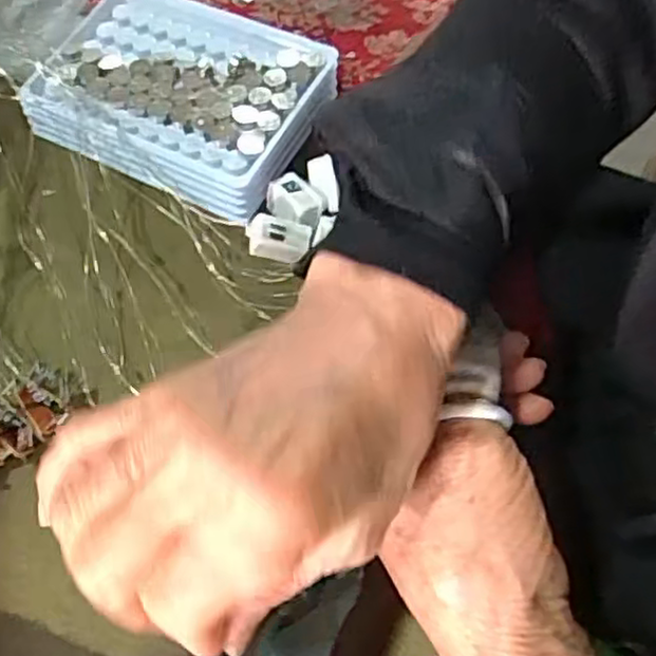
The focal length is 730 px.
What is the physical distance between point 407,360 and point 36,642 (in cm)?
17.0

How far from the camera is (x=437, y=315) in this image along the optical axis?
0.228 metres

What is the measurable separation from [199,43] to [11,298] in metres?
0.162

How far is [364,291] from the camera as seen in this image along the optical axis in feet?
0.753

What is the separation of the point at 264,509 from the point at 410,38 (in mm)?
299

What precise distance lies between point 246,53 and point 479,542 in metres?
0.251

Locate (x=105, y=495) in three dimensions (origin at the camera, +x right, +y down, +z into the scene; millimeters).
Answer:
(-66, 49, 205)

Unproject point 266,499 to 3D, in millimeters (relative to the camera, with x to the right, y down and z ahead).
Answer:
(-17, 43, 185)

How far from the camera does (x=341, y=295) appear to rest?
233mm

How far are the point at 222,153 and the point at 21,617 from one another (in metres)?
0.215

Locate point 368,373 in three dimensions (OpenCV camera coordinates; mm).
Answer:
(9, 13, 212)

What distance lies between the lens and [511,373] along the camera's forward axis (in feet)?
0.964

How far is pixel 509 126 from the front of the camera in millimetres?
253

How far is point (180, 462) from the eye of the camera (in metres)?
0.191

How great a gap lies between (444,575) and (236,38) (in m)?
0.271

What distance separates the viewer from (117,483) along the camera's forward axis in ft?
0.674

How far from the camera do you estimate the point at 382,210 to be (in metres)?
0.243

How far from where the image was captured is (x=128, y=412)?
8.89 inches
